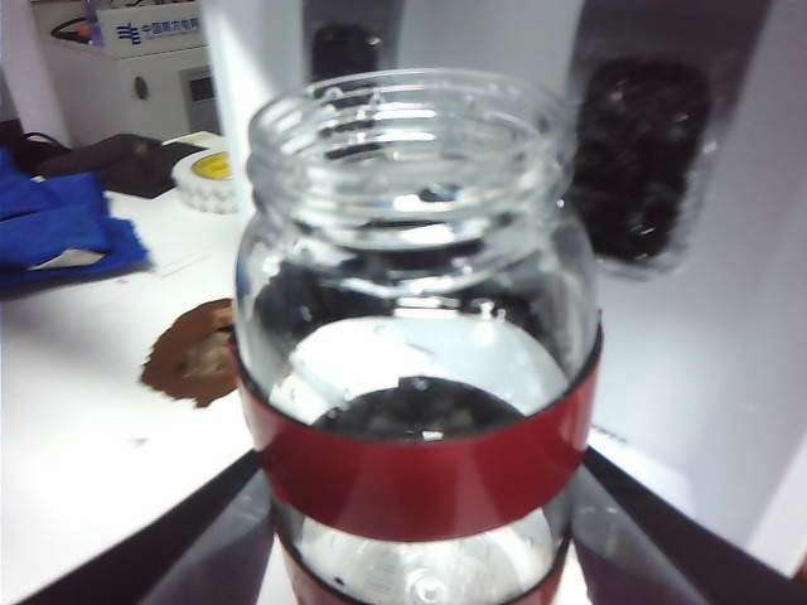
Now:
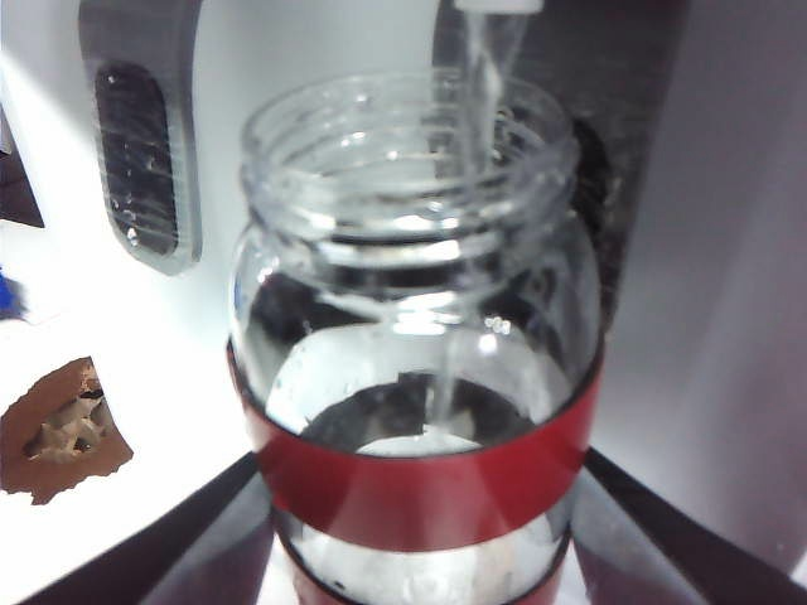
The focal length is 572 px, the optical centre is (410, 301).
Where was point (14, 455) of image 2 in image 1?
[170, 374]
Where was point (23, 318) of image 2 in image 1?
[150, 271]
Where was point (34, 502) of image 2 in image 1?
[197, 405]
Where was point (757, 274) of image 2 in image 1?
out of view
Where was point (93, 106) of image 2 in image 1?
[302, 63]
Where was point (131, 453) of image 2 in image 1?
hidden
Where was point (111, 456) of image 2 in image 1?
hidden
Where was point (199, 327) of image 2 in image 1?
hidden
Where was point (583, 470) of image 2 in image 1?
on the gripper
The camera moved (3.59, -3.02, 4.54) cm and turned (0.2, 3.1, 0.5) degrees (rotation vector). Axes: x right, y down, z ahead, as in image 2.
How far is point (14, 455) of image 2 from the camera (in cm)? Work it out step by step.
Match in image 1: (170, 374)
Lens distortion: small
Without the rotation = (170, 374) rotated by (-0.2, -3.1, -0.5) degrees = (133, 380)
Parallax in x = 133 − 14 = 119 px
Pixels from centre = 133 − 410 = -277 px
Depth = (focal length × move right − pixels from centre × move ahead) / parallax = (572 × 3.59 − (-277) × 4.54) / 119 = (2053.48 − (-1257.58)) / 119 = 3311.06 / 119 = 27.8 cm
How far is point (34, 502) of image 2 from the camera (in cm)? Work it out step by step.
Match in image 1: (197, 405)
Lens distortion: small
Without the rotation = (197, 405) rotated by (-0.2, -3.1, -0.5) degrees = (162, 411)
Parallax in x = 162 − 34 = 128 px
Pixels from centre = 162 − 410 = -248 px
Depth = (focal length × move right − pixels from centre × move ahead) / parallax = (572 × 3.59 − (-248) × 4.54) / 128 = (2053.48 − (-1125.92)) / 128 = 3179.4 / 128 = 24.8 cm
